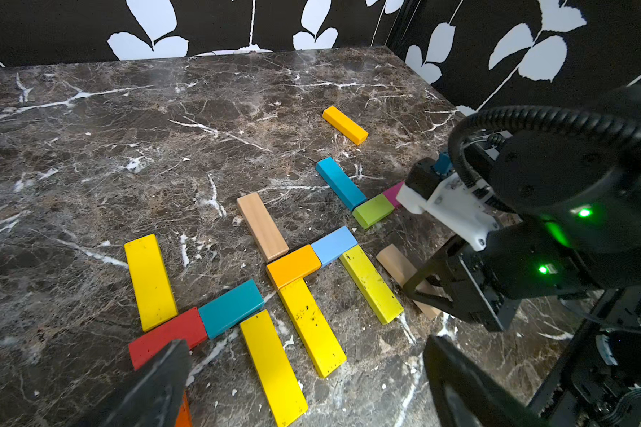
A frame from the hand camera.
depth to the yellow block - 225 mm
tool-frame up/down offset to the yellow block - down by 138 mm
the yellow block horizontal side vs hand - left
